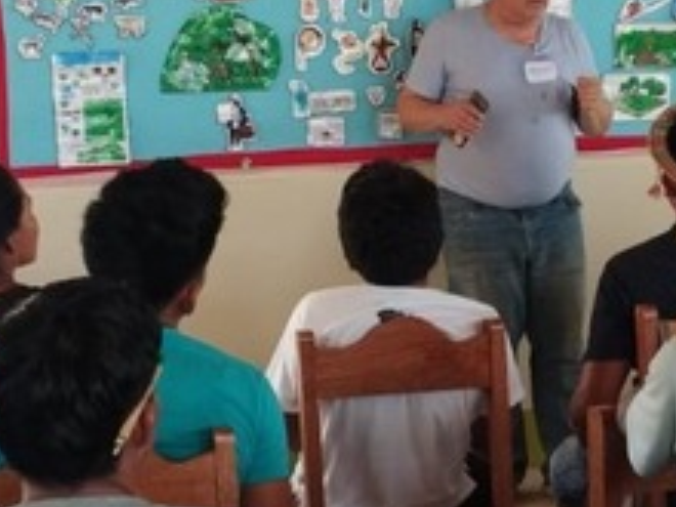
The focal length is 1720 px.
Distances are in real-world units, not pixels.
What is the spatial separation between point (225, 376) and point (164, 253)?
0.80 ft

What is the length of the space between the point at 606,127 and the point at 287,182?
93cm

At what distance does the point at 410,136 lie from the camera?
4.97m

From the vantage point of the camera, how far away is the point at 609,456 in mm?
2301

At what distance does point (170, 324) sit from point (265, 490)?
35cm

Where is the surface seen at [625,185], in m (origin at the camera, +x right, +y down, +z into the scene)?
(0.86, -0.20, 5.13)

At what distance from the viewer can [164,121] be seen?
4.82 m

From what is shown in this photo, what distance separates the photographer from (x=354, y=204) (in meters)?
3.28

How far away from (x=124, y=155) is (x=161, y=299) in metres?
2.19

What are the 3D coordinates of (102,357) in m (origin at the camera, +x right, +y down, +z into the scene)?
(-0.25, 0.11, 1.84)

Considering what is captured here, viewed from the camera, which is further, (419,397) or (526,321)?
(526,321)

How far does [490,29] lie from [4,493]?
2.90 m

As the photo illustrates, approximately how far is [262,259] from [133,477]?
2.91 m

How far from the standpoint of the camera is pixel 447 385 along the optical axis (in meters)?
2.97

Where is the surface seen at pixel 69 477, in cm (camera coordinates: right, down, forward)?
(-28, 24, 183)

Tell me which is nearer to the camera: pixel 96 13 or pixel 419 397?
pixel 419 397

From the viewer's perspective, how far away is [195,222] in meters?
2.63

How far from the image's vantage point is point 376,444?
3.17m

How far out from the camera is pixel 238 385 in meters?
2.49

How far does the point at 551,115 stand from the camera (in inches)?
190
